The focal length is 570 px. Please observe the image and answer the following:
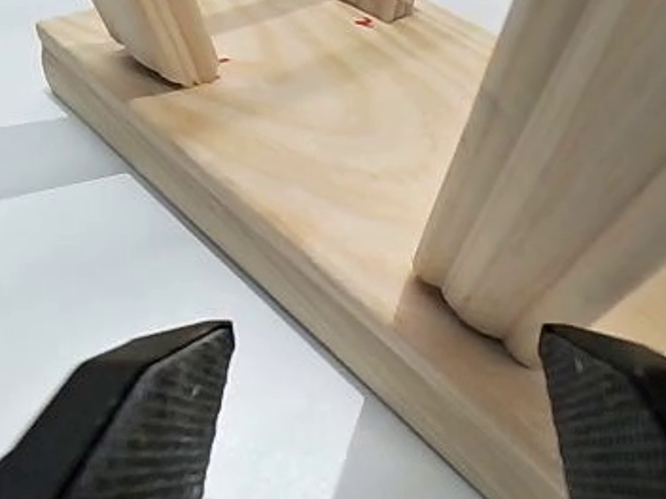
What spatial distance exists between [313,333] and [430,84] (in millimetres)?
117

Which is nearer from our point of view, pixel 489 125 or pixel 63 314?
pixel 489 125

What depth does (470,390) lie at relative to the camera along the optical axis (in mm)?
121

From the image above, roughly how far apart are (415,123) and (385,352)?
0.314 ft

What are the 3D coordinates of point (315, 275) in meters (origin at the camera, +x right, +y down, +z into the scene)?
(-0.004, 0.007, 0.147)

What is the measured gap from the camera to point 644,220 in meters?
0.089

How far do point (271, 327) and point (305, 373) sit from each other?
18 mm

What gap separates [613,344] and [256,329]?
0.338 feet

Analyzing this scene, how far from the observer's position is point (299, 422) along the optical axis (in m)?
0.138

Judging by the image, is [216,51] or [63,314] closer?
[63,314]

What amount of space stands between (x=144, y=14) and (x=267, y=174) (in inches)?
2.44

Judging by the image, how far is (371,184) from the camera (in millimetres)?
174

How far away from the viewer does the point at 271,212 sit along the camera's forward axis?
15.9 centimetres

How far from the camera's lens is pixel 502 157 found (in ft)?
0.340

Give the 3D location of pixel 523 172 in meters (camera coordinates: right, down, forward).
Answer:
(0.033, -0.013, 0.099)

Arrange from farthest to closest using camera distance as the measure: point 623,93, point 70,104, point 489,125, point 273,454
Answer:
point 70,104
point 273,454
point 489,125
point 623,93

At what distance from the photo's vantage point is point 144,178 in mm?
212

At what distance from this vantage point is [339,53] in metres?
0.235

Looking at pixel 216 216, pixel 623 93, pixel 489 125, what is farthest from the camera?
pixel 216 216

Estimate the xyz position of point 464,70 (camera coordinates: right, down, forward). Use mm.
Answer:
(52, -70, 234)

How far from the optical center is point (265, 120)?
0.195 metres

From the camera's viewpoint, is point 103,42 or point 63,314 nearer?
point 63,314

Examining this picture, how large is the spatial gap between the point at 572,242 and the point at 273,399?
0.083 meters
